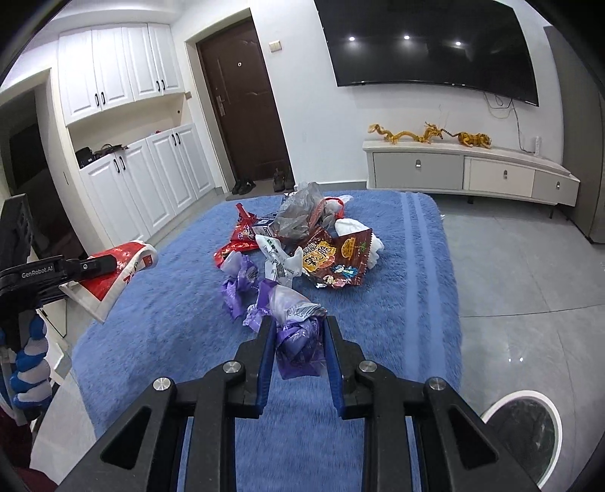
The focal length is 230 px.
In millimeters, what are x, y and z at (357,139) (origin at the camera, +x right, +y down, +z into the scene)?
(414, -874, 1437)

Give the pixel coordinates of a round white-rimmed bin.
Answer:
(526, 428)

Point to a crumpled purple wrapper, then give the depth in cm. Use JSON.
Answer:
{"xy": [299, 341], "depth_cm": 10.7}

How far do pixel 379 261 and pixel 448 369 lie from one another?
171 millimetres

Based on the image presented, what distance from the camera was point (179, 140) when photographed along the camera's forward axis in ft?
6.163

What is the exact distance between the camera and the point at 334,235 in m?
0.363

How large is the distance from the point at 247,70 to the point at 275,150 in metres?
0.985

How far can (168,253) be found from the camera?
1.600 ft

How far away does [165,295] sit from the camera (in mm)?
352

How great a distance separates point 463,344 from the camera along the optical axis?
590 mm

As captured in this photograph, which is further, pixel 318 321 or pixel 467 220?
pixel 467 220

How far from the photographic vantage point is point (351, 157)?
1539 mm

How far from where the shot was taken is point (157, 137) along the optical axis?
1.620m

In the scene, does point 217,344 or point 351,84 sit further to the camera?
point 351,84

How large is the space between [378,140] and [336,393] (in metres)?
1.612

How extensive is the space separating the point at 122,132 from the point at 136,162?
447 millimetres

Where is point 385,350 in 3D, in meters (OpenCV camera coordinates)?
(0.082, 0.082, 0.199)

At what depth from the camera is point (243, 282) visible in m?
0.288

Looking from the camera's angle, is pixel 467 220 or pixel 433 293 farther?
pixel 467 220
